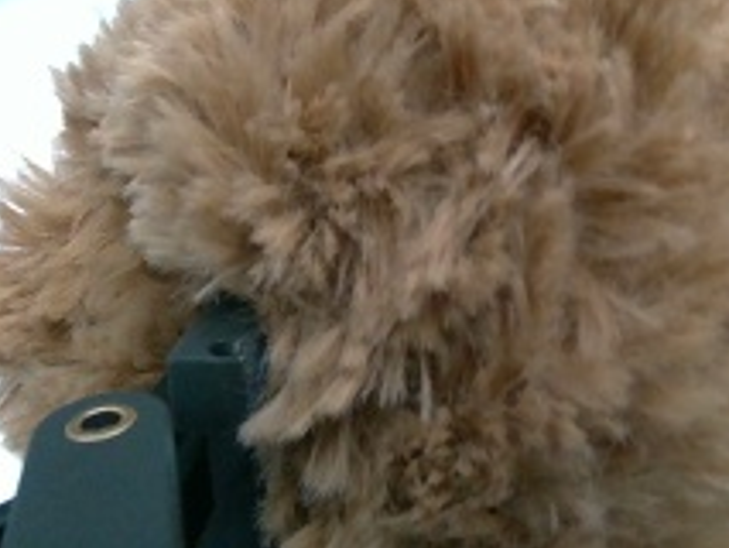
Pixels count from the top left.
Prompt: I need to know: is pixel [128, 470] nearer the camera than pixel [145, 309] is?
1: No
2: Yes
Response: 2

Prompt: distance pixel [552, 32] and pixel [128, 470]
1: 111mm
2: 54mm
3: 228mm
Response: 2

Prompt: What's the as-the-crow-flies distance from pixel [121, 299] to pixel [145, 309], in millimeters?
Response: 3mm

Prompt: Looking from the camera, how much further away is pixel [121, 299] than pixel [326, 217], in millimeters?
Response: 20mm

